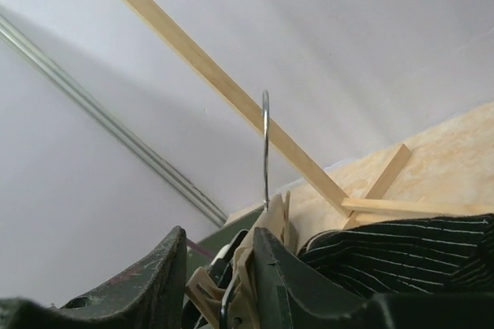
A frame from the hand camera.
the depth at the striped cloth located at (x=437, y=255) in inches? Answer: ~6.1 inches.
Could you work out how far sideways the hand needs to shift to line up with the striped cloth located at (x=437, y=255) in inches? Answer: 3.7 inches to the right.
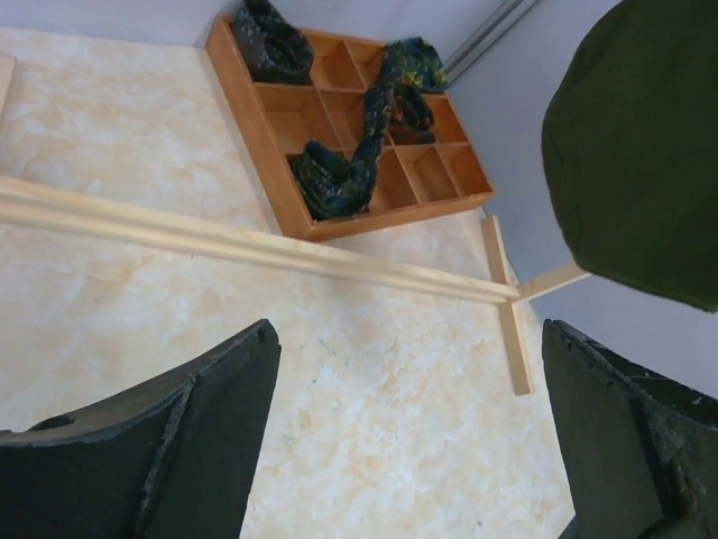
the depth at the cloth located at (x=703, y=190) in inches? Answer: ~14.4 inches.
Could you work out how far sideways the hand needs to shift to line up with the cloth located at (x=703, y=190) in inches? Answer: 8.8 inches to the right.
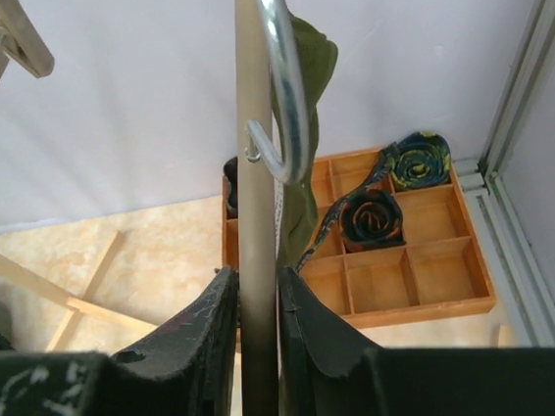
the depth at the beige clip located at (x=4, y=22) in inches? Answer: ~9.0 inches.
Could you work out how far sideways the hand needs to shift to line up with the beige clip located at (x=4, y=22) in inches? Answer: 5.6 inches to the left.
